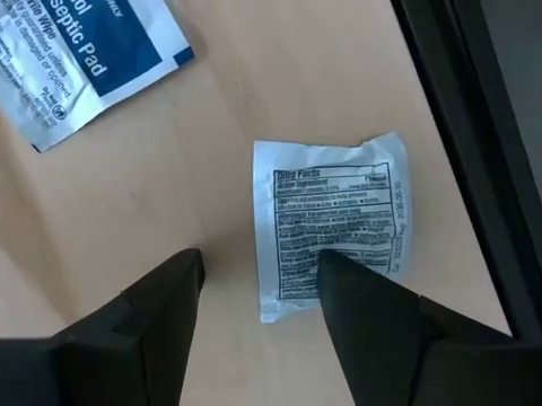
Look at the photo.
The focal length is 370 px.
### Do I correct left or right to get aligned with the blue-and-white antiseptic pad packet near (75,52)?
left

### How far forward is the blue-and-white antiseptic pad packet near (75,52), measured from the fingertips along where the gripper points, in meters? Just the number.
0.006

